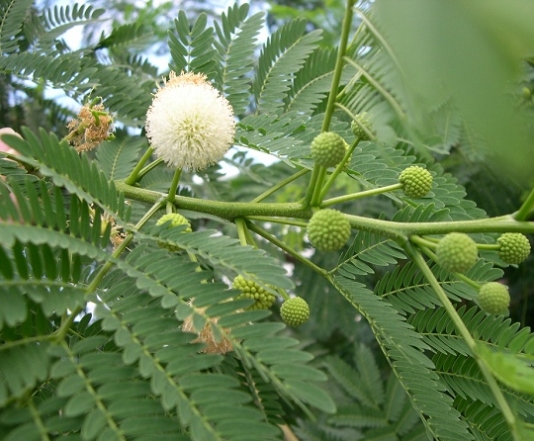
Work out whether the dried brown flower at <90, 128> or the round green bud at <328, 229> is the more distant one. dried brown flower
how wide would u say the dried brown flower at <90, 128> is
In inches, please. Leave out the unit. 0.4
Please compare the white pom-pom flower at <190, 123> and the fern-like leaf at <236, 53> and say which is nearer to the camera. white pom-pom flower
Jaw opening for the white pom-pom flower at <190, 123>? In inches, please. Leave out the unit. 0.8
